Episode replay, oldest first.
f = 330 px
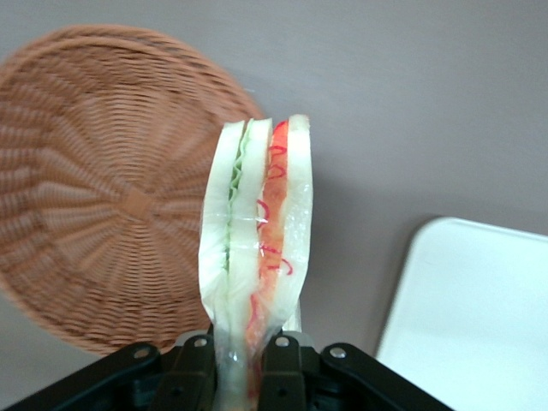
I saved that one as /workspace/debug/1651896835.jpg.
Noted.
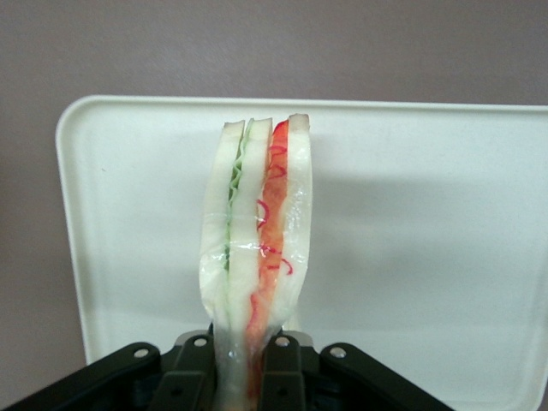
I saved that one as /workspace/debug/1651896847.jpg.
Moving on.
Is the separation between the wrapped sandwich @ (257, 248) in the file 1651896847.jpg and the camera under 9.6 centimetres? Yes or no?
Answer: no
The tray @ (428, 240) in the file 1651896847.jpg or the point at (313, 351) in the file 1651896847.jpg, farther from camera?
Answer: the tray @ (428, 240) in the file 1651896847.jpg
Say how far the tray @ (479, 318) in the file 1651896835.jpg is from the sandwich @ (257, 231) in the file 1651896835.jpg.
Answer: 31.4 centimetres
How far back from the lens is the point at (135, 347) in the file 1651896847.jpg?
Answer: 11.1 centimetres
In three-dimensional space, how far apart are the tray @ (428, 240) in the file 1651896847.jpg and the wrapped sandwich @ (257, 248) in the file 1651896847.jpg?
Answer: 17.7 centimetres
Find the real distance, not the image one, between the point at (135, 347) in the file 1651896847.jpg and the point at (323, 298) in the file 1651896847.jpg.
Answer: 18.0 centimetres
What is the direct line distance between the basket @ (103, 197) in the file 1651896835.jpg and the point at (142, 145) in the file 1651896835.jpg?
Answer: 6.7 centimetres
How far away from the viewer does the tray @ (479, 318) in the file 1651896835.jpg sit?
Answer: 34.1 centimetres
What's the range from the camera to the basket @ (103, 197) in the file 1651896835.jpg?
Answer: 32.4 centimetres
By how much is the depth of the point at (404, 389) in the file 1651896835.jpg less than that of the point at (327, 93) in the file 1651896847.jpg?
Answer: 13.8 centimetres
